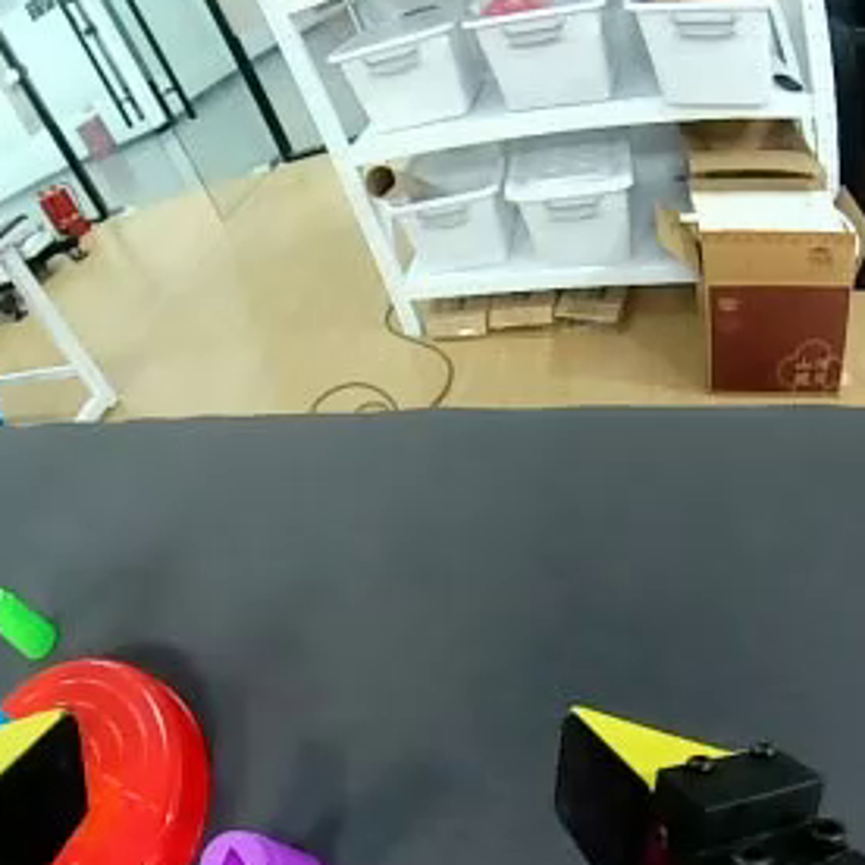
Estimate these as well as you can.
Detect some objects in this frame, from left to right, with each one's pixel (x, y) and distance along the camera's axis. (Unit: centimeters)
- white storage bin: [412, 70], 123.5 cm
- white storage bin: [465, 217], 151.0 cm
- cardboard box: [512, 311], 162.1 cm
- white storage bin: [575, 199], 132.2 cm
- white metal shelf: [637, 101], 107.9 cm
- white metal shelf: [650, 261], 138.7 cm
- cardboard box: [741, 155], 110.1 cm

